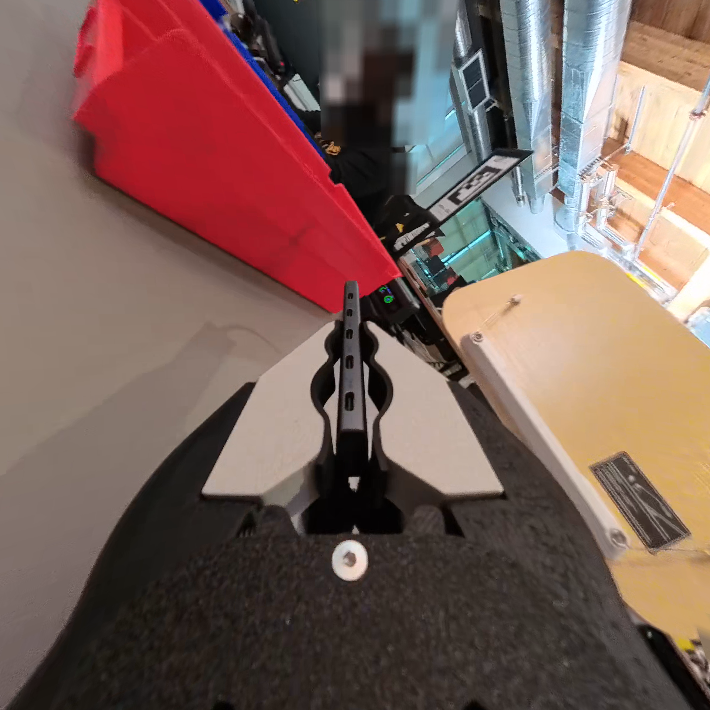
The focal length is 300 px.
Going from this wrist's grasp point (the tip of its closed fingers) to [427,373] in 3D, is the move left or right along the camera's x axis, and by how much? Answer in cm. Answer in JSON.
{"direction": "right", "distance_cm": 2.5}

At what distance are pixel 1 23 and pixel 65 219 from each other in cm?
18.4

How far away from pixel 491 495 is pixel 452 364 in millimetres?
2325

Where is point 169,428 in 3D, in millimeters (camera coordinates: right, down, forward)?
(-85, 34, 136)

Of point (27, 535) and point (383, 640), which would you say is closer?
point (383, 640)

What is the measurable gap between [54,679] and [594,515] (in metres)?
0.30

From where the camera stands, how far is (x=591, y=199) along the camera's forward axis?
4.09 meters

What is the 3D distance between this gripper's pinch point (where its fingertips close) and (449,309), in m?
0.23

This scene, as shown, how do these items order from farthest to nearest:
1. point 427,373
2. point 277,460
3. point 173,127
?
point 173,127 → point 427,373 → point 277,460

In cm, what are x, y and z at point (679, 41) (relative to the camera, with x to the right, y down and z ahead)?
(263.4, -254.4, 242.1)

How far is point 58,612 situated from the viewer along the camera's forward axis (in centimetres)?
8.2

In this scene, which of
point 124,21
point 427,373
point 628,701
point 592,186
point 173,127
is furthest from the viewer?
point 592,186

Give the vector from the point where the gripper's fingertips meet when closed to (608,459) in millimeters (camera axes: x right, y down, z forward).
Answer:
(229, 109, 115)

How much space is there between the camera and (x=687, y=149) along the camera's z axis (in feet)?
9.66

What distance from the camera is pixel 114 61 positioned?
186 millimetres

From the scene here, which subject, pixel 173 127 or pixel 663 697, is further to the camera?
pixel 173 127

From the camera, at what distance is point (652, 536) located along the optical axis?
239 mm

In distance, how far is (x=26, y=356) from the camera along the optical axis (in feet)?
0.36

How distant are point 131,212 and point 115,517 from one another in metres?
0.19

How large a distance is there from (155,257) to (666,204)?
16.034 feet

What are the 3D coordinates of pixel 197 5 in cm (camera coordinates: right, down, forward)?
(-14.3, -31.8, 27.1)

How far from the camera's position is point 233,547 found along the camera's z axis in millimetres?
51

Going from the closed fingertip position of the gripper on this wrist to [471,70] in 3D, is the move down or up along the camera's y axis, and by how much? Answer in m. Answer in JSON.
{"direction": "up", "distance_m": 3.865}

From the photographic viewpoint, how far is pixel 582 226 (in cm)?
419.6

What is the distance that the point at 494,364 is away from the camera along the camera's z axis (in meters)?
0.29

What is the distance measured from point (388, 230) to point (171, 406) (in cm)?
137.1
